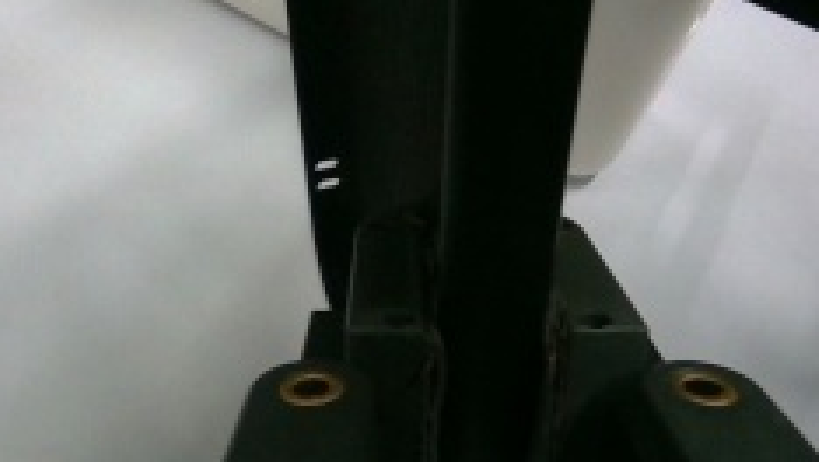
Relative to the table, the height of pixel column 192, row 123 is 0.0 cm.
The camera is 19.5 cm above the table.
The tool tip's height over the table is 11.1 cm.
